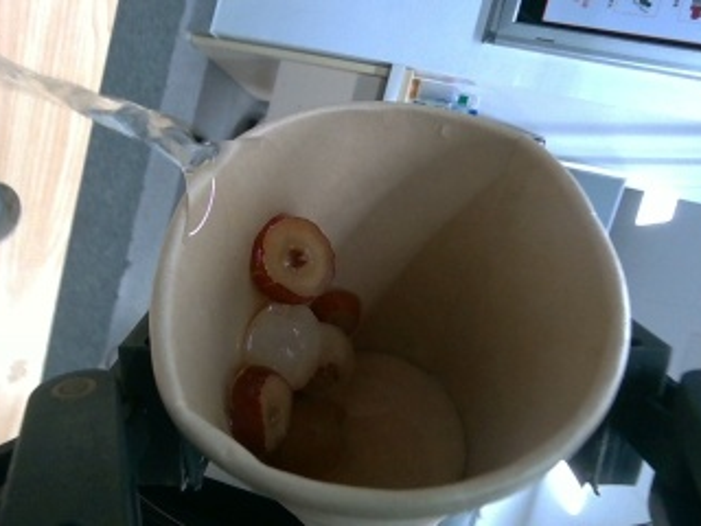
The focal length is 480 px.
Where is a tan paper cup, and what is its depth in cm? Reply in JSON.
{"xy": [447, 207], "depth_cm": 11.2}
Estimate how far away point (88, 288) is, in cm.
140.6
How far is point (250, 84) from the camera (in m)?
1.88
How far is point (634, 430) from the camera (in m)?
0.07
